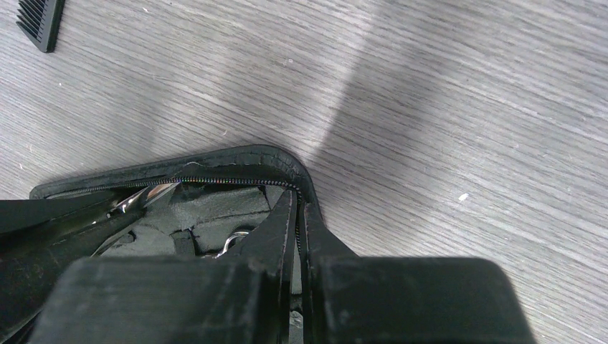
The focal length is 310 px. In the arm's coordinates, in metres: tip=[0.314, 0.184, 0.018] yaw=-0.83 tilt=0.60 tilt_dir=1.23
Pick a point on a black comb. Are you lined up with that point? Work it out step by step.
Black comb: pixel (39, 16)
Spot straight below the gripper: (303, 201)
Gap right in the picture ≈ -0.143 m
Gap up in the picture ≈ 0.087 m
Picture right, in the arm's axes = (cos(yaw), sin(yaw)) = (cos(-0.83), sin(-0.83)) = (0.675, -0.738)
Picture up, in the arm's axes = (-sin(yaw), cos(yaw)) = (0.738, 0.675)
Move = gap right × picture right + gap up × picture up = -0.143 × (0.675, -0.738) + 0.087 × (0.738, 0.675) = (-0.032, 0.164) m
Goal = tip + move = (0.314, 0.184) + (-0.032, 0.164) = (0.282, 0.348) m
Distance to move = √((-0.032)² + 0.164²) = 0.167 m
Lined up (within 0.02 m)? 0.167 ≥ 0.02, so no
